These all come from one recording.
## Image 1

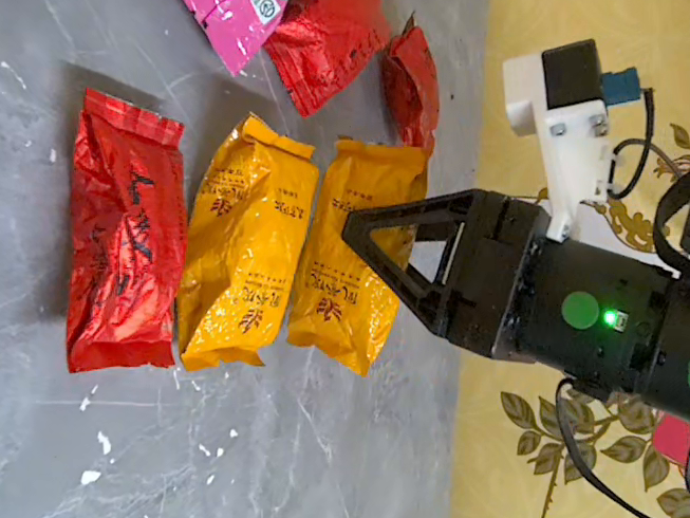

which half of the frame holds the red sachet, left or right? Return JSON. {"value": "left"}
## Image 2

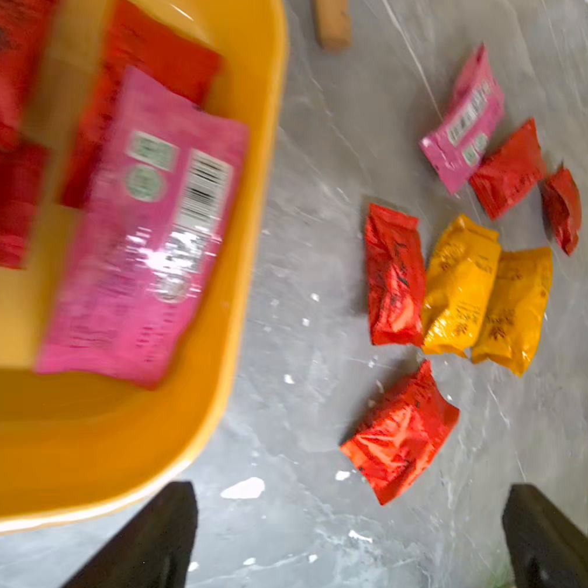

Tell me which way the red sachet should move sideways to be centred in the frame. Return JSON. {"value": "left"}
